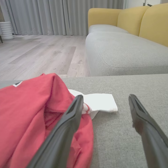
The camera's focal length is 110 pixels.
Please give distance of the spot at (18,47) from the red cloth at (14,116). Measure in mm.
Just about 2387 millimetres.
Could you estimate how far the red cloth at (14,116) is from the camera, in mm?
Roughly 121 millimetres from the viewpoint.
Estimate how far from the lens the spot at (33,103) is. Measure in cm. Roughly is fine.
Estimated at 13 centimetres.
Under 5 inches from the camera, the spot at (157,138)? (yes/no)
Yes.
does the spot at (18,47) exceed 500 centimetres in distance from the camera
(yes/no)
No.
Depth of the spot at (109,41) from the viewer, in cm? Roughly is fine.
It's roughly 79 centimetres from the lens.
